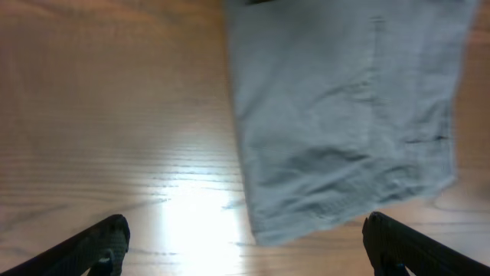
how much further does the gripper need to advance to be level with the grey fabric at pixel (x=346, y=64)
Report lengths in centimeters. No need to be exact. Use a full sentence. To be level with the grey fabric at pixel (x=346, y=64), the gripper must still advance 21 centimeters.
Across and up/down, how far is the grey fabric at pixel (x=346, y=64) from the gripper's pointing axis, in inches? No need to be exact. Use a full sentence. Aligning the claw with the grey fabric at pixel (x=346, y=64) in the tool frame takes 4 inches right and 1 inch up.
